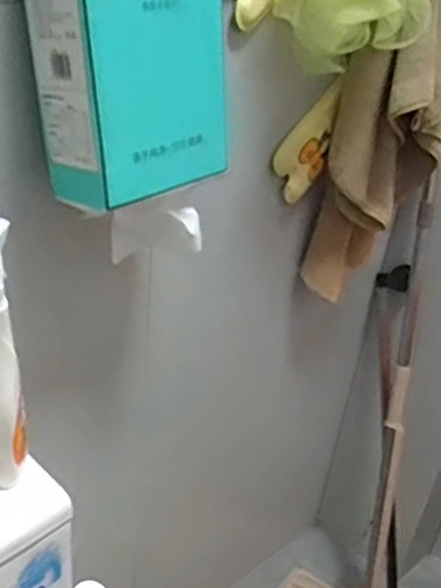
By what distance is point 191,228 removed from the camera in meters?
0.802

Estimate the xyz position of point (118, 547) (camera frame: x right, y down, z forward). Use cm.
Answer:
(-20.0, 49.9, 141.4)

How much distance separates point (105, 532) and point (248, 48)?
90.3cm

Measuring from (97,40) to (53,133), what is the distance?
10.4 cm

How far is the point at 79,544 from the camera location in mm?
1384

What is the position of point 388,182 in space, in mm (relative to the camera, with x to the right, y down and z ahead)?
(232, -151, 1115)

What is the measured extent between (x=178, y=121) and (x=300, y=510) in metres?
1.155

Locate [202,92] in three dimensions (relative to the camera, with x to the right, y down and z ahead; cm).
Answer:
(-2.0, -18.9, 75.3)

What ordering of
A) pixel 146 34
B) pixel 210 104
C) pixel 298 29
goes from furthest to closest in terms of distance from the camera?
pixel 298 29 → pixel 210 104 → pixel 146 34

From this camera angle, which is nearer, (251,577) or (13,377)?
(13,377)

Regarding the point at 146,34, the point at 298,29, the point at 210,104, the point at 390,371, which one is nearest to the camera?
the point at 146,34

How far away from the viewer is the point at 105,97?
2.217 feet

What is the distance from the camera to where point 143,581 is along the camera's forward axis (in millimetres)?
1443

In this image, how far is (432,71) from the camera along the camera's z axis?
951 millimetres

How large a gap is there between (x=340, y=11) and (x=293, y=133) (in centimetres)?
19.0

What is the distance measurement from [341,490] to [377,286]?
18.62 inches

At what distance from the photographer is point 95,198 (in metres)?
0.714

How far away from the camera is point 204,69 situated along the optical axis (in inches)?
29.52

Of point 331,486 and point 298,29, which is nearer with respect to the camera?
point 298,29

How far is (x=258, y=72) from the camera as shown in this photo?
96.2 cm

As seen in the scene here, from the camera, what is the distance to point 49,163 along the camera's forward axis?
0.746m

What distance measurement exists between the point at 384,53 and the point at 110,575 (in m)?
1.030
